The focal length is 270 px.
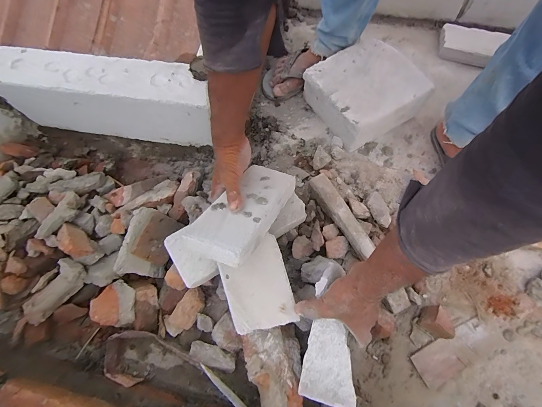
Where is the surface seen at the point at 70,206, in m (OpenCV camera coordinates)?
(-0.411, 0.005, 0.559)

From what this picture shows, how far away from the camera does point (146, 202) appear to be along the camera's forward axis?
569mm

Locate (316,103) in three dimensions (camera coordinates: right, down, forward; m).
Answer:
(0.111, -0.244, 0.664)

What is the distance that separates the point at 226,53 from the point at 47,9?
1.449m

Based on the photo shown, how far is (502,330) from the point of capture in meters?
0.498

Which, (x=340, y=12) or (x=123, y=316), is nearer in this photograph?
(x=123, y=316)

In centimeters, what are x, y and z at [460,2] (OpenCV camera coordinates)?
(50.3, -53.3, 72.3)

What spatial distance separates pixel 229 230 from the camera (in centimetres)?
40.2

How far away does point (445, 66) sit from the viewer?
740 mm

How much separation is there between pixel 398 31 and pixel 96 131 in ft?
2.838

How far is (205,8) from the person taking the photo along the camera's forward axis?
311 millimetres

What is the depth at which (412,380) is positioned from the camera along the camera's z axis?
479mm

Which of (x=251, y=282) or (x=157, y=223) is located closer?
(x=251, y=282)

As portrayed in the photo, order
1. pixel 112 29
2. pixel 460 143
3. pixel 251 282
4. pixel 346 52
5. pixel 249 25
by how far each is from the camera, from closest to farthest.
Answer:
pixel 249 25 → pixel 251 282 → pixel 460 143 → pixel 346 52 → pixel 112 29

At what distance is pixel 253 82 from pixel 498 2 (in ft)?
2.526

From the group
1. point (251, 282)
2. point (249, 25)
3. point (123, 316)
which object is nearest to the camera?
point (249, 25)

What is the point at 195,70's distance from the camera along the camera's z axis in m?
0.522

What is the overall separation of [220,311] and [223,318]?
0.016 metres

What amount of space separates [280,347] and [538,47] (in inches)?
24.00

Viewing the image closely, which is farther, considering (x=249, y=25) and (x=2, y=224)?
(x=2, y=224)

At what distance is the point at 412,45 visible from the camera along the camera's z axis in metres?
0.771

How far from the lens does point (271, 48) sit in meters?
0.379

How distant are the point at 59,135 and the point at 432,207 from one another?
824 mm
